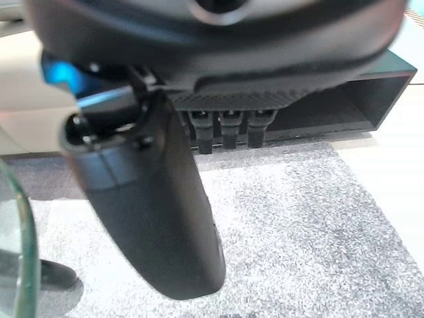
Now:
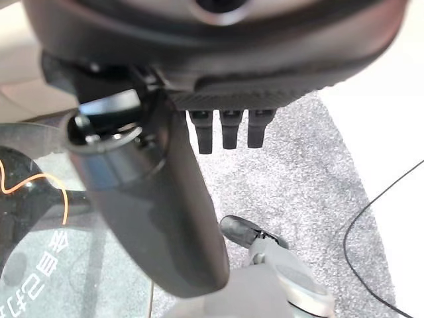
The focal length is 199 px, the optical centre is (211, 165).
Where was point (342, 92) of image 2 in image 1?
[387, 180]
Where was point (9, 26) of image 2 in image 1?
[24, 44]
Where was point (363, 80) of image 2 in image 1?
[411, 171]
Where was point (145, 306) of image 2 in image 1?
out of view
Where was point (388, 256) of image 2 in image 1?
out of view
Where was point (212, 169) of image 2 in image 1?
hidden
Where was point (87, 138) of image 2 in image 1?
on the gripper
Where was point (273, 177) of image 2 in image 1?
[306, 284]
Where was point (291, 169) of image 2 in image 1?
[334, 276]
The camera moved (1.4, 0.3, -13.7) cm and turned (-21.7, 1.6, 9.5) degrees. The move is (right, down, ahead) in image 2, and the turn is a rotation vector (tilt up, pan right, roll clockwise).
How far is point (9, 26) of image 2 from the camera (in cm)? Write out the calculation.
Match in image 1: (24, 44)
Lens distortion: too large to triangulate
Depth ≈ 39.6 cm
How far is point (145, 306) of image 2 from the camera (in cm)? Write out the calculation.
Match in image 1: out of view, so can't triangulate
Depth ≈ 53.0 cm
